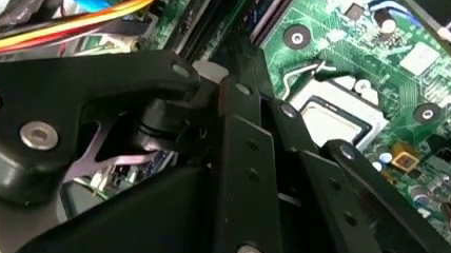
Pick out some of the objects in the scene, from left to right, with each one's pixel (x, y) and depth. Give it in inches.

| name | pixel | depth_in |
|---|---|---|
| black plastic part | [296, 37] | 7.2 |
| black plastic part | [425, 113] | 7.7 |

